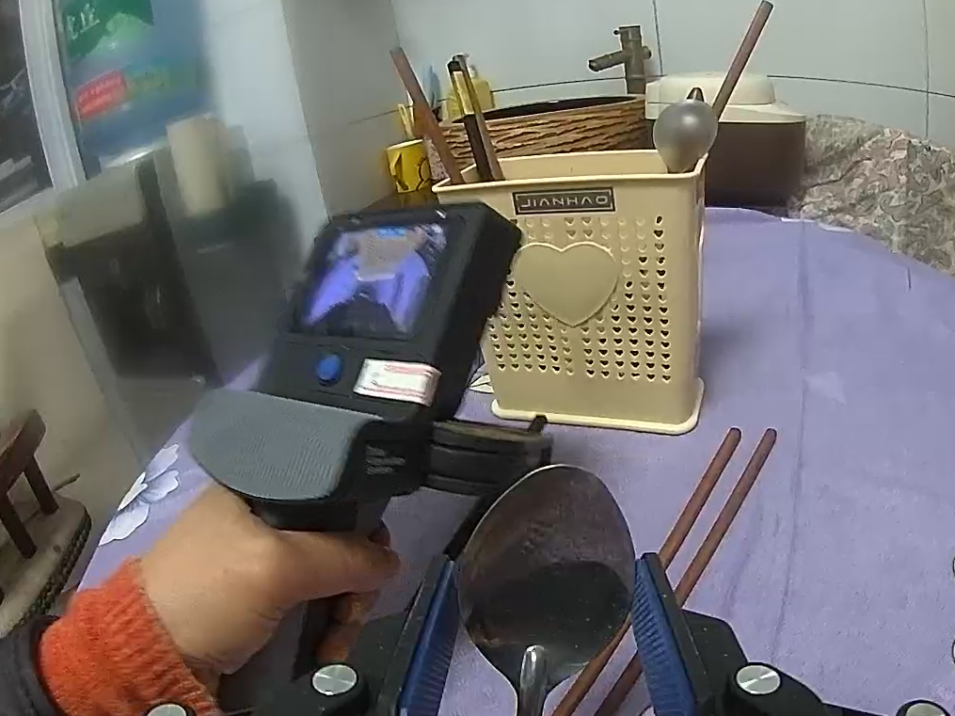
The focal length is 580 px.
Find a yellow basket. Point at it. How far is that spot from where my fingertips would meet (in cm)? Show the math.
Where the fingertips would meet: pixel (549, 583), depth ≈ 12.9 cm
Yellow basket: pixel (593, 336), depth ≈ 32.1 cm
Forward = object depth - fingertip depth = 32.1 - 12.9 = 19.2 cm
Right of the fingertips ≈ 2.6 cm
Down from the fingertips ≈ -8.5 cm
Distance = √(forward² + right² + down²) = √(19.2² + 2.6² + (-8.5)²) = 21.2 cm
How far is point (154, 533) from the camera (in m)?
0.324
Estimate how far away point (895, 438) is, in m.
0.302
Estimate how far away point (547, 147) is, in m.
0.807
